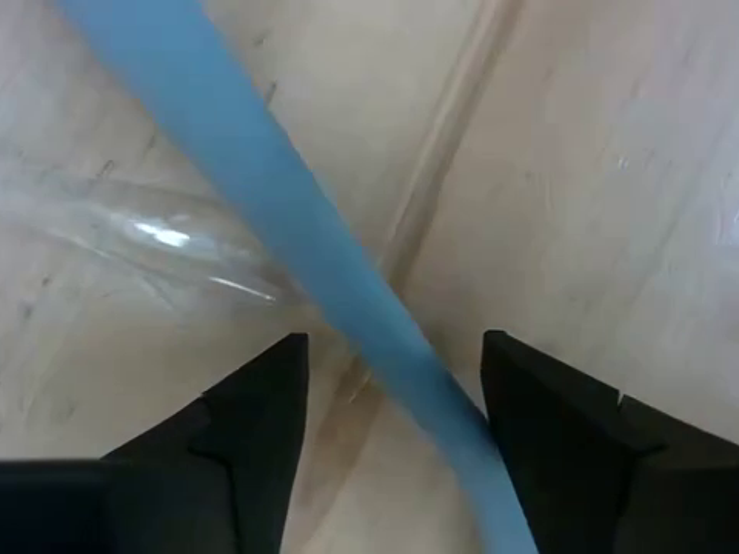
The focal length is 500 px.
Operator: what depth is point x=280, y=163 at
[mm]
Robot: 105
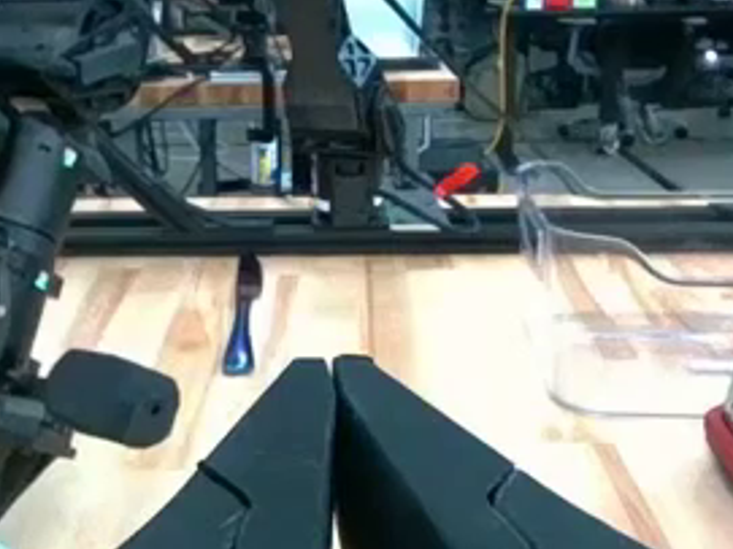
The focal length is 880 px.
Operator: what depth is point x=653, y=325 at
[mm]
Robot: 613
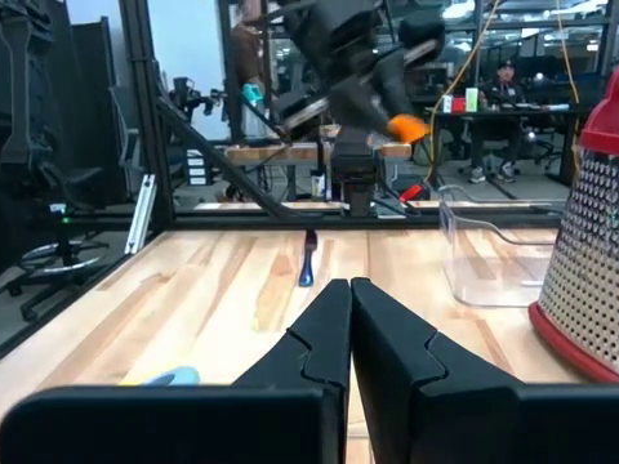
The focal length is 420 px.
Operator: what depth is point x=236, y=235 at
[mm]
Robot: 750
